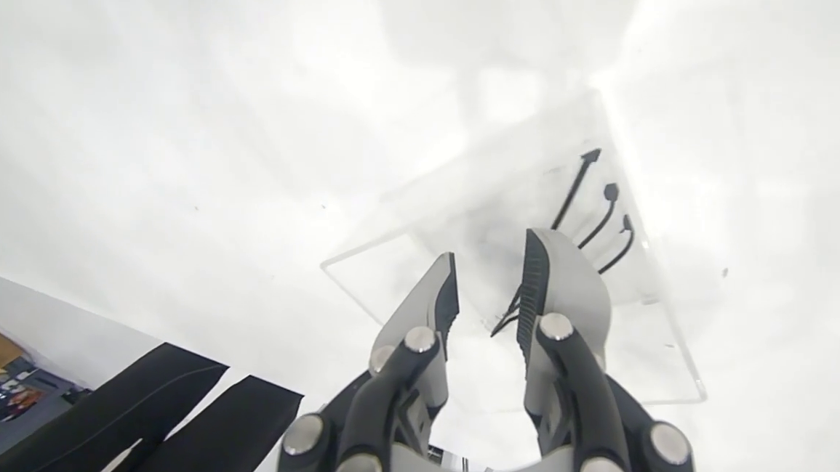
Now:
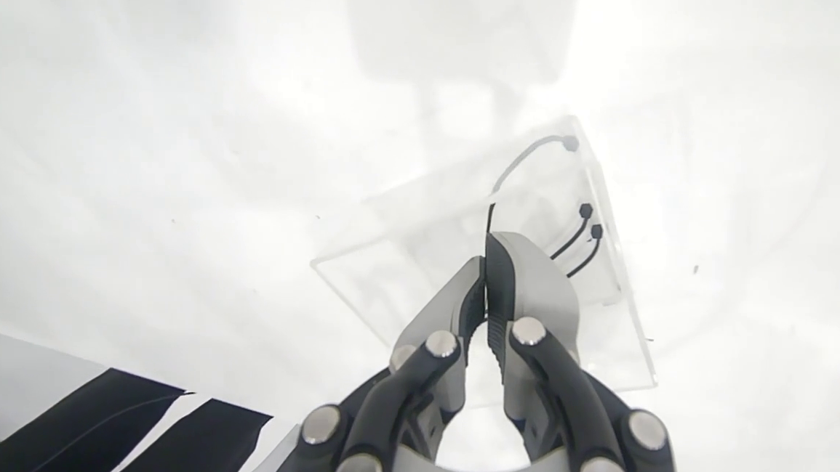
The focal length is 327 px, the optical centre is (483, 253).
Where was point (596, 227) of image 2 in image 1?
[626, 218]
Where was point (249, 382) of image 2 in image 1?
[282, 363]
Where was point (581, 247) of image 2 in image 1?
[612, 241]
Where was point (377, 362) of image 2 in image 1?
hidden
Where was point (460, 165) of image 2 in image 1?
[477, 150]
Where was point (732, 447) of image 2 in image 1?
[783, 471]
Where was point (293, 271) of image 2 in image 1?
[315, 260]
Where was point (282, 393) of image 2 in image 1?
[312, 375]
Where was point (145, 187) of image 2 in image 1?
[178, 175]
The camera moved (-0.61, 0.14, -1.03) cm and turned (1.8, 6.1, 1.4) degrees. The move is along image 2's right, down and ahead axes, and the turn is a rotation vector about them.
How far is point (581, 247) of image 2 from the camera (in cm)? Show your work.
Same point in image 1: (612, 241)
Lens distortion: small
With the camera's turn undone = (612, 241) rotated by (-1.8, -6.1, -1.4) degrees = (573, 249)
Shift in x = 573 − 581 = -8 px, too small to triangulate
Depth by eye ≈ 13.6 cm
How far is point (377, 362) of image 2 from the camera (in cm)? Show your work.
Same point in image 1: hidden, so can't triangulate
Depth by eye ≈ 21.0 cm
